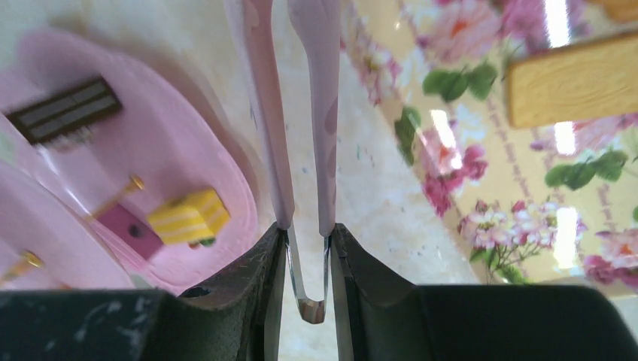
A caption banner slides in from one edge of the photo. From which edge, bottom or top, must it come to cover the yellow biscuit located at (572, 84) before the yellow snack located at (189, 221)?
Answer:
top
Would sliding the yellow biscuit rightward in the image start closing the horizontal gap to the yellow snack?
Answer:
no
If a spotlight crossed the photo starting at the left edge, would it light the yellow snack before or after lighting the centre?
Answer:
before
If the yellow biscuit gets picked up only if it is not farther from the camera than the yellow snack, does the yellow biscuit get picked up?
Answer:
yes
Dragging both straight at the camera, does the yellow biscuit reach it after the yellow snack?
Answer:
no
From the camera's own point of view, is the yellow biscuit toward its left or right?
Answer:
right
